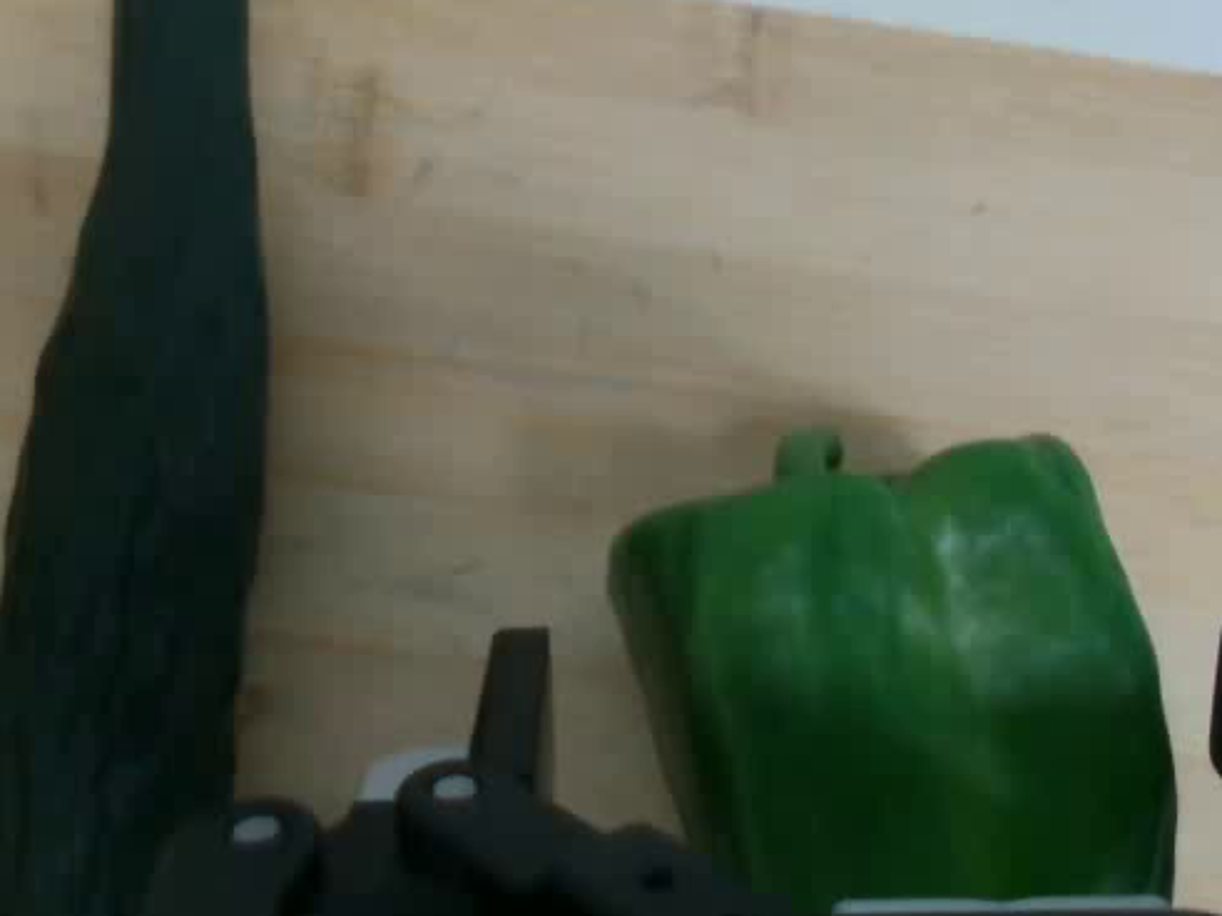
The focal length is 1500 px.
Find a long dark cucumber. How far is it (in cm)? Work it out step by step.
Position in the image: (103, 745)
Opposite edges: (15, 487), (260, 513)
Size in pixels = √((260 - 15)² + (513 - 487)²) = 246 px
True size ≈ 3.6 cm
Depth = focal length · true size / size in pixels = 1500 · 3.6 / 246 = 22.0 cm
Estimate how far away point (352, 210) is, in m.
0.25
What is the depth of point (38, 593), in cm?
22.0
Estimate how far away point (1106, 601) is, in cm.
18.1
